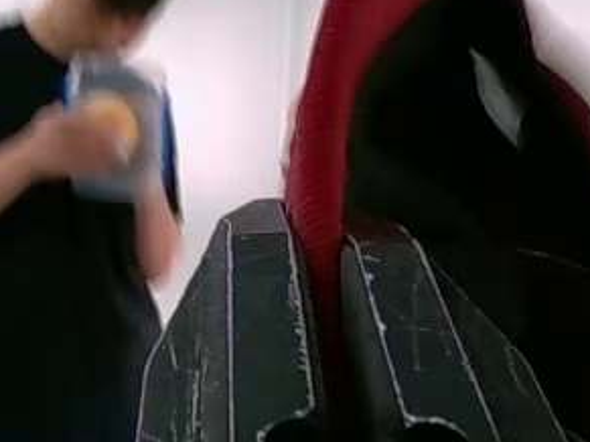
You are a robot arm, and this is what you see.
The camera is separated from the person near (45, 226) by 103.8 centimetres.
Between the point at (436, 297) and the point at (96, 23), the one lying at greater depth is the point at (96, 23).
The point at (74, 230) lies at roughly 105.3 centimetres from the camera.
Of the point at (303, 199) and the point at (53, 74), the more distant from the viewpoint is the point at (53, 74).
